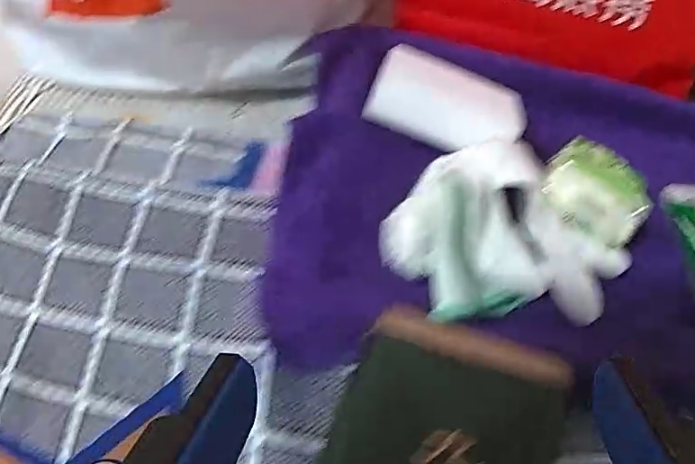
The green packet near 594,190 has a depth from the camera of 0.27 metres.
